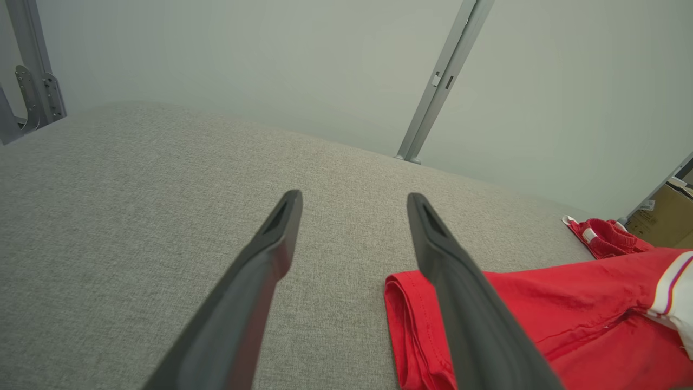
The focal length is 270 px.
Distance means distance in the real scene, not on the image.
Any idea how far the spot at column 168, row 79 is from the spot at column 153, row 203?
about 47.9 centimetres
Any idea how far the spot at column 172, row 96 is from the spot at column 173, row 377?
about 70.1 centimetres
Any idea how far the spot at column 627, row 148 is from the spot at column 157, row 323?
about 119.7 centimetres
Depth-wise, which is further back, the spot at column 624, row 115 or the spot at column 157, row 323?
the spot at column 624, row 115
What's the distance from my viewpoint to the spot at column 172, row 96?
about 59.5 centimetres
